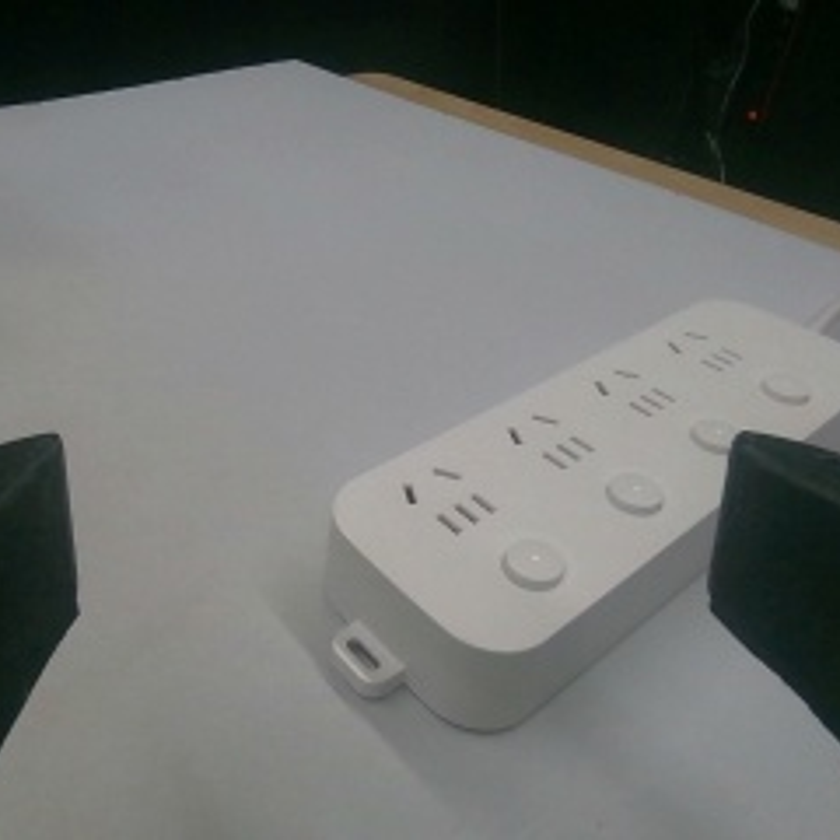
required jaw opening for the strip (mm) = 70
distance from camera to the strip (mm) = 207
